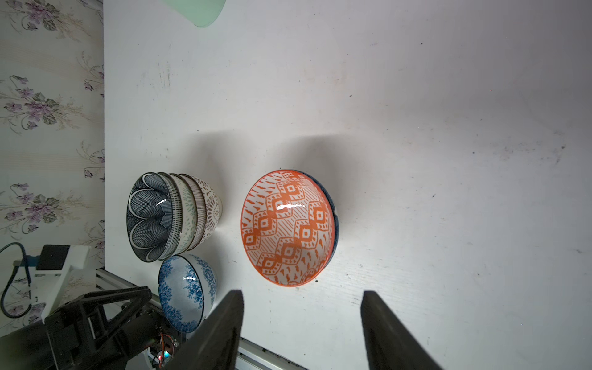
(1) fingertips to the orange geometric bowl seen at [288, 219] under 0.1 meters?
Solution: No
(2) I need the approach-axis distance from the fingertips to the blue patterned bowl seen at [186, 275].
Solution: 20.8 centimeters
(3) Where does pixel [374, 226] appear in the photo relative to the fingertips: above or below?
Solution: Above
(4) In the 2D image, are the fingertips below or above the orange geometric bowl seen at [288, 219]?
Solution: Below
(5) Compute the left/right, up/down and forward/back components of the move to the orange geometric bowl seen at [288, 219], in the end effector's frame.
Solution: Left: 1.3 centimeters; down: 7.3 centimeters; forward: 16.3 centimeters
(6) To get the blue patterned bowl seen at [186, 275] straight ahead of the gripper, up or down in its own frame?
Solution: Down
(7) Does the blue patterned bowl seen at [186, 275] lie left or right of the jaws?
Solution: Left
